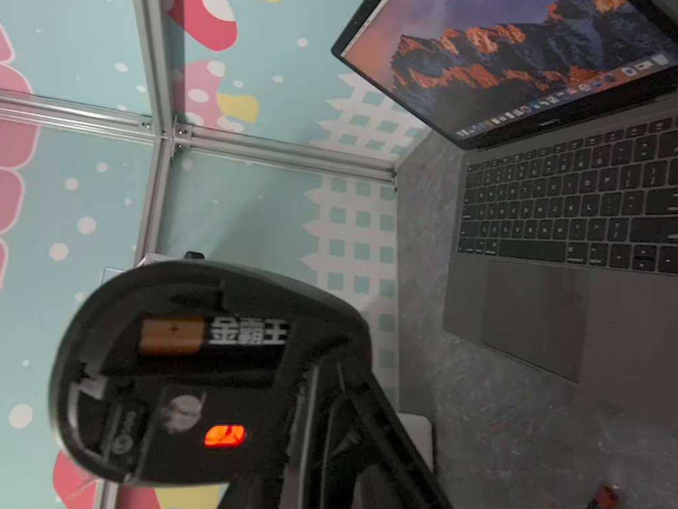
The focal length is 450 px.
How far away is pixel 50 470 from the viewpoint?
0.619 meters

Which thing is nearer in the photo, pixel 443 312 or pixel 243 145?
pixel 443 312

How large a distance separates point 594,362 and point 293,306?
336mm

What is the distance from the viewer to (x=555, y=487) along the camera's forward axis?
0.402 metres

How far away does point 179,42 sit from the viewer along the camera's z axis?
60.6 cm

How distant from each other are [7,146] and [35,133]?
0.154ft

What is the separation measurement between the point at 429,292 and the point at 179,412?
56.8 cm

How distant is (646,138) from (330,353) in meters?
0.332

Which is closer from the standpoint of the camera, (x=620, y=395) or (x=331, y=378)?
(x=331, y=378)

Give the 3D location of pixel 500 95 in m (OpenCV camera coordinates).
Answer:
(0.155, -0.145, 0.447)

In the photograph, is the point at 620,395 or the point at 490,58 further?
the point at 490,58

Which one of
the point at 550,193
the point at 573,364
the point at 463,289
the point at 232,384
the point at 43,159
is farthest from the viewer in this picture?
the point at 43,159

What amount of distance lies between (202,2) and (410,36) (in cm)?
28.4

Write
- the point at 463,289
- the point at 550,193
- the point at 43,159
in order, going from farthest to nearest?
the point at 43,159 > the point at 463,289 > the point at 550,193

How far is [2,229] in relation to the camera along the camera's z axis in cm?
67.7

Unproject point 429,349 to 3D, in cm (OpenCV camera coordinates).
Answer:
(12.3, 12.2, 63.7)

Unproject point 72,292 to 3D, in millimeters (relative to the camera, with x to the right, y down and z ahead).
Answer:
(-423, 56, 685)

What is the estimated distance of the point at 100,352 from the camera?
0.106 m

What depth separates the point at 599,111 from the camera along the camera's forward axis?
0.402 metres

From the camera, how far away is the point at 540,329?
1.439 feet

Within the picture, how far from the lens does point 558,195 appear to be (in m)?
0.436

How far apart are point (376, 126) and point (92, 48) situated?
1.478 ft

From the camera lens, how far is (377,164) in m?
0.877
